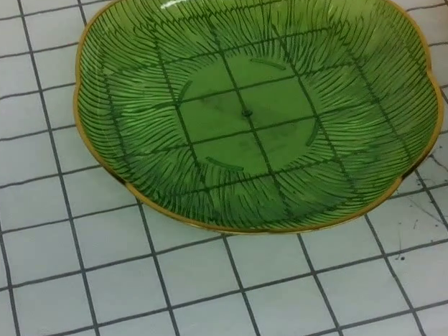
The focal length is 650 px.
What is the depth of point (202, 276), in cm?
41.8
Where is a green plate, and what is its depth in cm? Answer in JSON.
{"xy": [260, 105], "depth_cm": 48.2}
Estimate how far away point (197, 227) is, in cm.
43.4
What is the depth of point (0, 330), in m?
0.40
